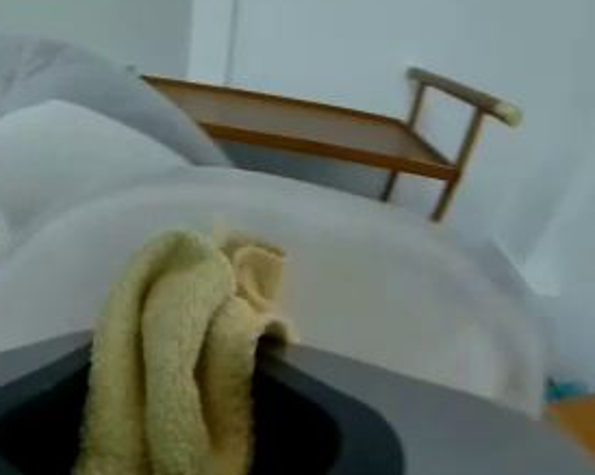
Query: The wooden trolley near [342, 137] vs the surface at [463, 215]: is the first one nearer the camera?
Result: Yep.
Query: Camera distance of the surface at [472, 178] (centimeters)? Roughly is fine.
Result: Around 98cm.
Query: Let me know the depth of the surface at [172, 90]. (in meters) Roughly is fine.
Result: Around 0.66m.
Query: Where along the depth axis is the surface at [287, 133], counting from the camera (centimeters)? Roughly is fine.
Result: Around 56cm.
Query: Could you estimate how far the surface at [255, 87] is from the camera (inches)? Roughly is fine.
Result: Around 30in.
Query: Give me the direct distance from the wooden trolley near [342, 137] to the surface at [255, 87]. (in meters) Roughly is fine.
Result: Around 0.31m.
